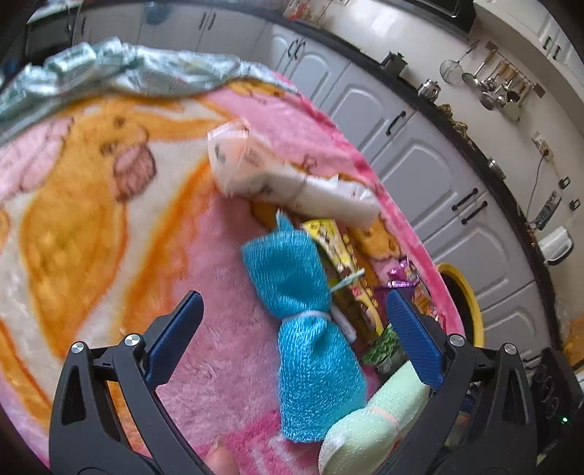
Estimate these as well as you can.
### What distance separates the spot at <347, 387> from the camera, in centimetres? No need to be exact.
12

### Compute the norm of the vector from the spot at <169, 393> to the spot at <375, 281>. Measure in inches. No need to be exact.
9

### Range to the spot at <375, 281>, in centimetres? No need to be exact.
24

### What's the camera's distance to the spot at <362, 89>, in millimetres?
804

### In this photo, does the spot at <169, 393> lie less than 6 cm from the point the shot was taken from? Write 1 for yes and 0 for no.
0

